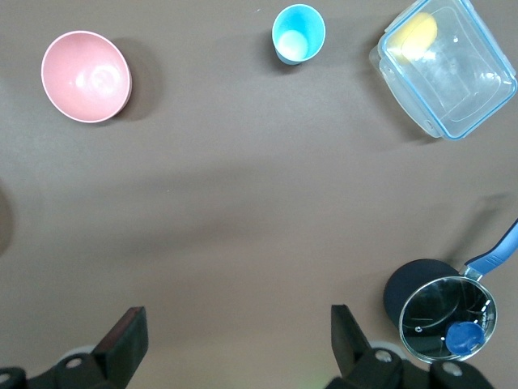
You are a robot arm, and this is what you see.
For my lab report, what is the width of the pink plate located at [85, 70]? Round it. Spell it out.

Fourteen centimetres

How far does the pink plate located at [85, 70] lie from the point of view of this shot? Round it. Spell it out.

Fifty-two centimetres

